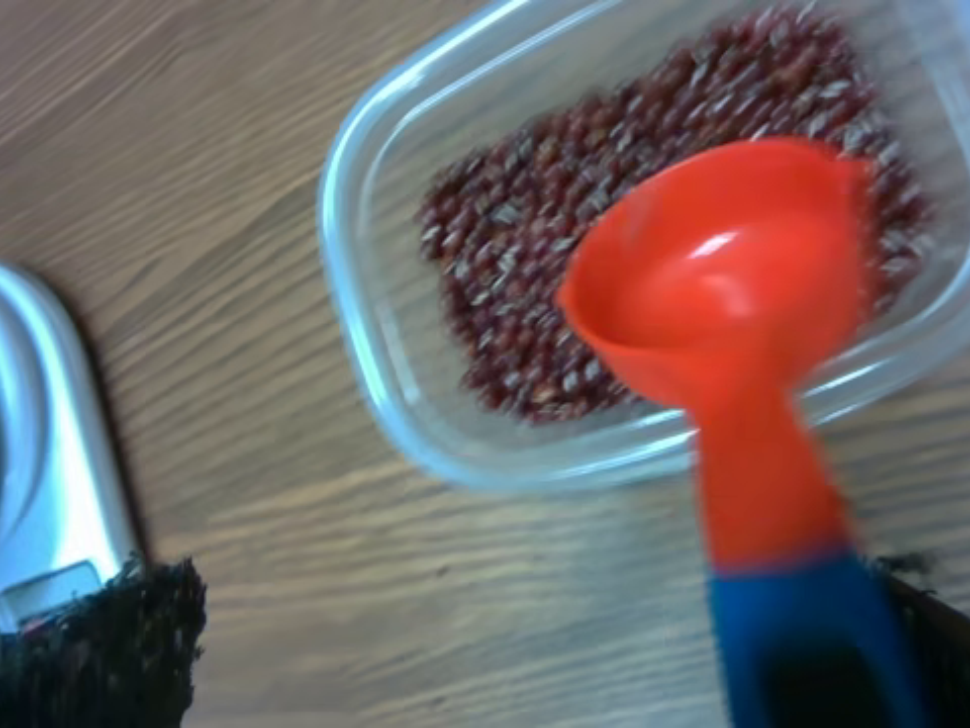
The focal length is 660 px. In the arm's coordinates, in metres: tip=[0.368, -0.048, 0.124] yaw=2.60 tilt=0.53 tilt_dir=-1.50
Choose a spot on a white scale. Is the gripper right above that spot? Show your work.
White scale: pixel (59, 547)
Going straight down, the gripper lands at: (656, 462)
Error right in the picture ≈ -0.258 m
Error up in the picture ≈ -0.050 m
Picture right, in the arm's axes = (cos(yaw), sin(yaw)) = (cos(2.60), sin(2.60)) = (-0.857, 0.516)
Picture up, in the arm's axes = (-sin(yaw), cos(yaw)) = (-0.516, -0.857)
Move = error right * picture right + error up * picture up = -0.258 * (-0.857, 0.516) + (-0.050) * (-0.516, -0.857) = (0.247, -0.090) m
New position = tip + move = (0.368, -0.048) + (0.247, -0.090) = (0.615, -0.138) m
Length of the move = sqrt(0.247^2 + (-0.090)^2) = 0.263 m
Lined up (within 0.02 m)? 0.263 >= 0.02, so no
